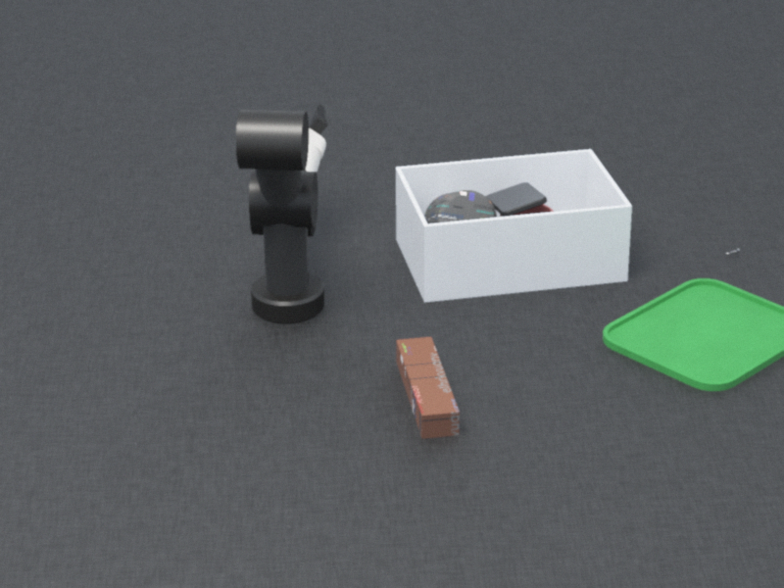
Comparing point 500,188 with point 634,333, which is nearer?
point 634,333

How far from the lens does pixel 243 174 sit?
9.950ft

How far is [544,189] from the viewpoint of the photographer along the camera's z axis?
2.828m

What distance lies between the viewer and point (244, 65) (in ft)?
11.334

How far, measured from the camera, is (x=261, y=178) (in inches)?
97.70

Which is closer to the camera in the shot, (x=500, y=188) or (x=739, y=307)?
(x=739, y=307)

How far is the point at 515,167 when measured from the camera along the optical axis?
110.26 inches

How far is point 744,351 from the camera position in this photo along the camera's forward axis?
251.8cm

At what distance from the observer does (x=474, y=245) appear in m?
2.625

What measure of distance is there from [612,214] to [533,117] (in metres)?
0.620

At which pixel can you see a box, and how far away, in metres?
(427, 388), 2.379 metres

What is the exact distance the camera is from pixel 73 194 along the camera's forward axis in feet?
9.755

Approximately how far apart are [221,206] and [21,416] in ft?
2.117

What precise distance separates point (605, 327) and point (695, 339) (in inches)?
4.84

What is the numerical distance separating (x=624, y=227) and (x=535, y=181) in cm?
21.0

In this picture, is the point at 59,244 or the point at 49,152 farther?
the point at 49,152

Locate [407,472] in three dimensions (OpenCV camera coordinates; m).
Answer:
(0.018, 0.218, 2.275)

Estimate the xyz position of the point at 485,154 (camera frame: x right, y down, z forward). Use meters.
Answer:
(0.155, -0.231, 3.096)
